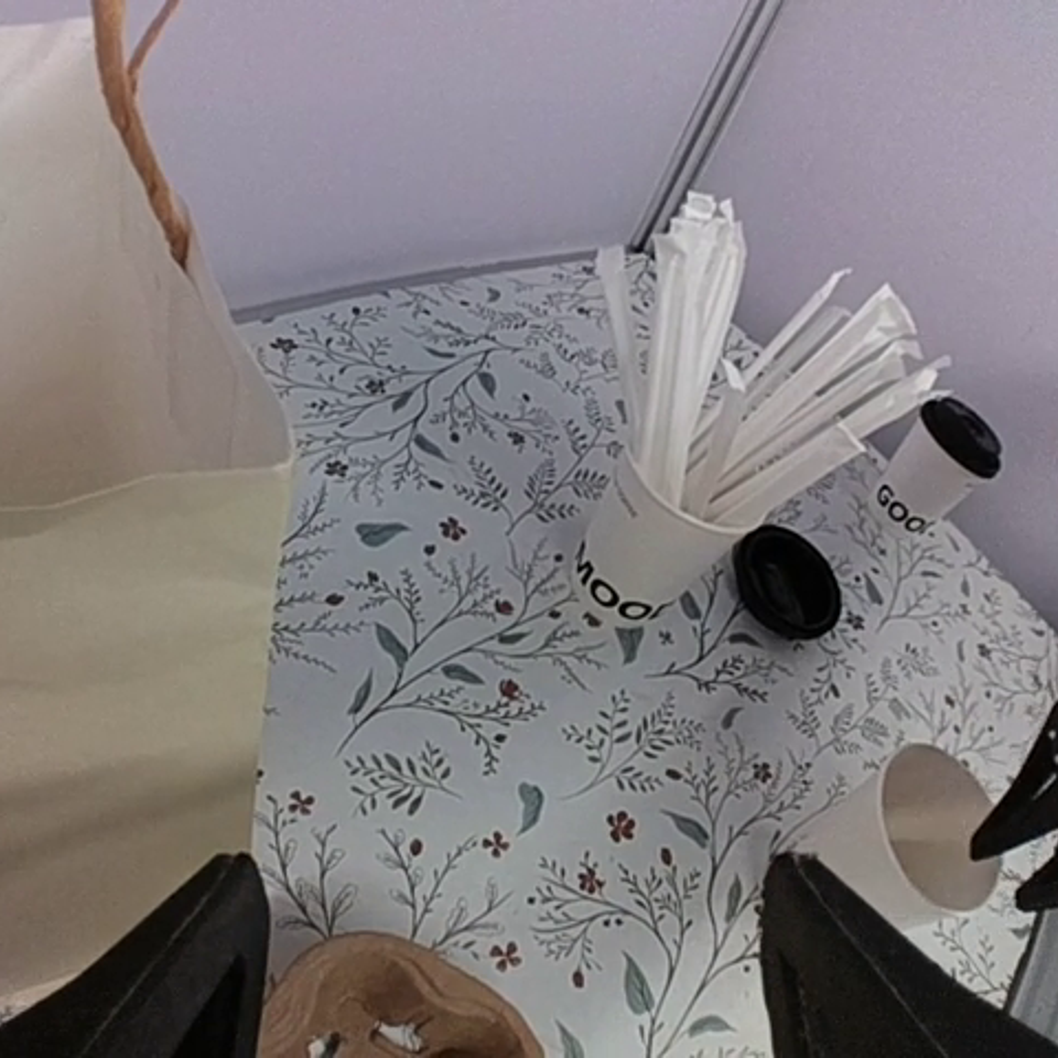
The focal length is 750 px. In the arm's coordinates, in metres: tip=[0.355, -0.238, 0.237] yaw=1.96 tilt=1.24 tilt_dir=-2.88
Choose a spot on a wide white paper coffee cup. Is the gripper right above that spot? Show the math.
Wide white paper coffee cup: pixel (642, 552)
Where the gripper would land: (329, 1020)
Offset right in the image ≈ 0.127 m
Offset up in the image ≈ 0.232 m
Image right, in the arm's axes = (cos(yaw), sin(yaw)) = (cos(1.96), sin(1.96)) = (-0.379, 0.925)
Image up, in the arm's axes = (-sin(yaw), cos(yaw)) = (-0.925, -0.379)
Move = offset right × image right + offset up × image up = 0.127 × (-0.379, 0.925) + 0.232 × (-0.925, -0.379) = (-0.263, 0.030) m
Goal = tip + move = (0.355, -0.238) + (-0.263, 0.030) = (0.092, -0.208) m
Length of the move = √((-0.263)² + 0.030²) = 0.265 m
Lined up (within 0.02 m)? 0.265 ≥ 0.02, so no
